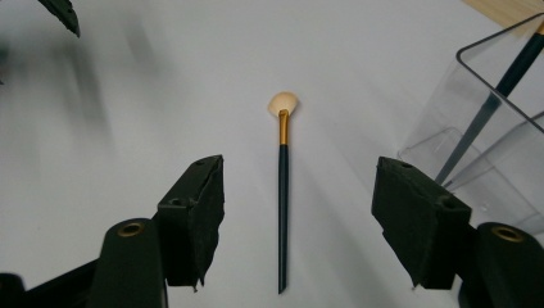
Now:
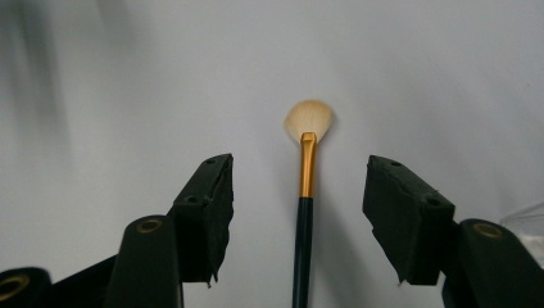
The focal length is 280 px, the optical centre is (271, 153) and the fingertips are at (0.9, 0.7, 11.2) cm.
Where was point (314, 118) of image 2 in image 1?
[286, 101]
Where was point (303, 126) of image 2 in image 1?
[280, 106]
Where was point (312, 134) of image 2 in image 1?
[285, 110]
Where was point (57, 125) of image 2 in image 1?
[101, 124]
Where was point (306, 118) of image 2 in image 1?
[281, 102]
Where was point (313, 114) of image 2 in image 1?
[286, 99]
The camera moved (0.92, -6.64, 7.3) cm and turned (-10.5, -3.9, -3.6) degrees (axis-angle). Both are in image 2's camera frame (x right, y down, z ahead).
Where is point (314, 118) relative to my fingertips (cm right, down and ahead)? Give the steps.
In image 1: (286, 101)
Lens distortion: small
Corrected for the turn = (286, 101) rotated by (10.5, 3.9, 3.6) degrees = (312, 47)
Disparity in y = 47 − 118 = -71 px
Pixels from centre = 47 − 153 = -106 px
Depth = (focal length × move down − pixels from centre × move ahead) / disparity = (280 × (-6.64) − (-106) × 7.3) / (-71) = (-1859.2 − (-773.8)) / (-71) = -1085.4 / (-71) = 15.3 cm
Right of the camera = (x − centre x) × depth / focal length = (314 − 271) × 15.3 / 280 = 2.3 cm
Down from the camera = (y − centre y) × depth / focal length = (118 − 153) × 15.3 / 280 = -1.9 cm
Offset = (right, down, depth) − fingertips = (2.3, -1.9, 15.3) − (0.9, 0.7, 11.2) = (1.4, -2.6, 4.1) cm
Between the fingers? no
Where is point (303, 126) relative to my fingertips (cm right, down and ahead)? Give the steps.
In image 1: (280, 106)
Lens distortion: small
Corrected for the turn = (280, 106) rotated by (10.5, 3.9, 3.6) degrees = (305, 52)
Disparity in y = 52 − 126 = -74 px
Pixels from centre = 52 − 153 = -101 px
Depth = (focal length × move down − pixels from centre × move ahead) / disparity = (280 × (-6.64) − (-101) × 7.3) / (-74) = (-1859.2 − (-737.3)) / (-74) = -1121.9 / (-74) = 15.2 cm
Right of the camera = (x − centre x) × depth / focal length = (303 − 271) × 15.2 / 280 = 1.7 cm
Down from the camera = (y − centre y) × depth / focal length = (126 − 153) × 15.2 / 280 = -1.5 cm
Offset = (right, down, depth) − fingertips = (1.7, -1.5, 15.2) − (0.9, 0.7, 11.2) = (0.8, -2.2, 4.0) cm
Between the fingers? no
